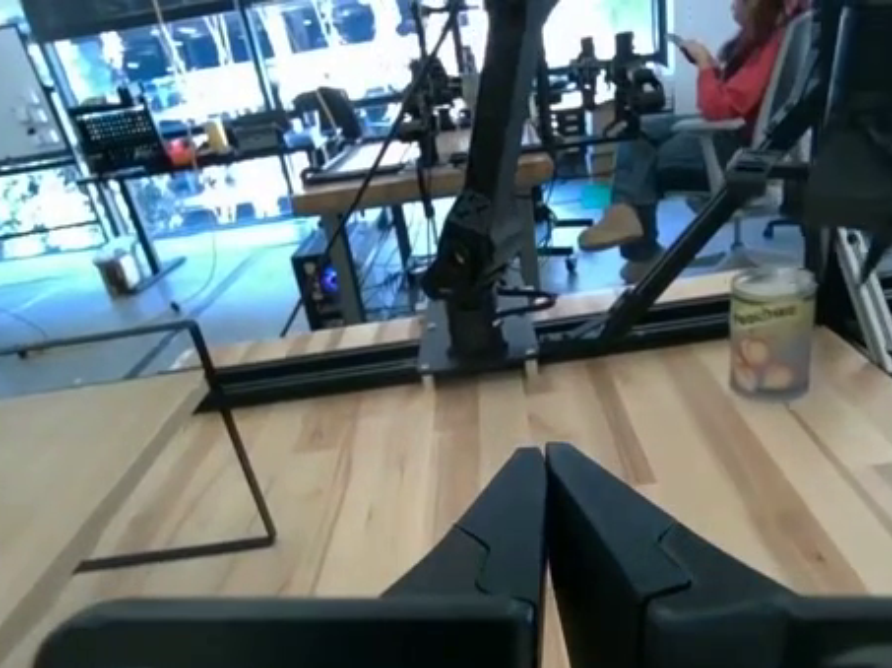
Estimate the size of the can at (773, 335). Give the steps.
Real span ~ 11.3 cm
Opposite edges: (773, 267), (773, 399)
Span in the image = 399 - 267 = 132 px
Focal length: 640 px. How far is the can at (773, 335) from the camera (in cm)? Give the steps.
Depth = focal length * real span / span in the image = 640 * 11.3 / 132 = 54.8 cm
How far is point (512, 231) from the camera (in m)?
0.631
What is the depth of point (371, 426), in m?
0.610
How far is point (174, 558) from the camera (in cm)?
47.6
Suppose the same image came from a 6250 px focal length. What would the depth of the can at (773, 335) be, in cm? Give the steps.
Depth = focal length * real span / span in the image = 6250 * 11.3 / 132 = 535.0 cm
